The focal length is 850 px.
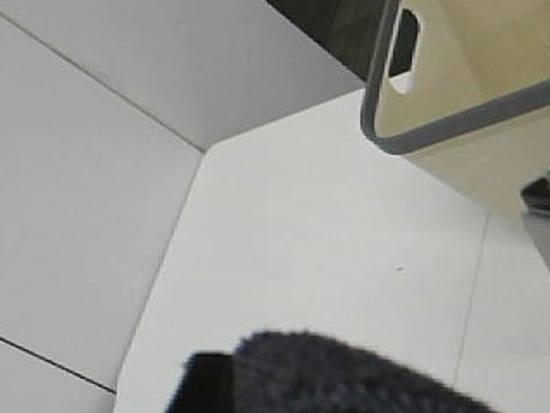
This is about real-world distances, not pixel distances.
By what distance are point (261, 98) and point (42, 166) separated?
48.2cm

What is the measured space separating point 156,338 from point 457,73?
0.631 m

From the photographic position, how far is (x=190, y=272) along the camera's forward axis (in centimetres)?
120.5

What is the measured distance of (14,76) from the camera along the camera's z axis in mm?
1209

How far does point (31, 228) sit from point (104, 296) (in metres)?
0.145

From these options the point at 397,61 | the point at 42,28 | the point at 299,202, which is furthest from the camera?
the point at 42,28

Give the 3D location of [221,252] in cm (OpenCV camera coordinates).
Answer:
(-7.3, 6.3, 116.3)

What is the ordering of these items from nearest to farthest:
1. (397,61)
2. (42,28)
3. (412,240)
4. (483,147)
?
(483,147) < (397,61) < (412,240) < (42,28)

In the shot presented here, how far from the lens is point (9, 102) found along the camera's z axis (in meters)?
1.194

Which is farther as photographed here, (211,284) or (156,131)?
(156,131)

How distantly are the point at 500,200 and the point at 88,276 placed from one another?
2.331 feet

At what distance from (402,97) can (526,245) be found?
7.35 inches

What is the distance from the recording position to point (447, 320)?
78.2cm

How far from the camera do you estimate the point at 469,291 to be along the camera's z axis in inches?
30.70

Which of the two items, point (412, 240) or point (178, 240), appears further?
point (178, 240)

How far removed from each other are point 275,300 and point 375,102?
40.2cm

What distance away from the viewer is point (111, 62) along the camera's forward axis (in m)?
1.330

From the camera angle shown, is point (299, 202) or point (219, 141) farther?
point (219, 141)

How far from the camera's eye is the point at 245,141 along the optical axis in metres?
1.274

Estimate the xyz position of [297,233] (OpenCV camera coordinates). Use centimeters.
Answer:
(2.7, 3.3, 104.1)

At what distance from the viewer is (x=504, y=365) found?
712mm

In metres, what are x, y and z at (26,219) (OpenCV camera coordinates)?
(-0.347, 0.018, 1.175)

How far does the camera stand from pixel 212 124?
56.91 inches
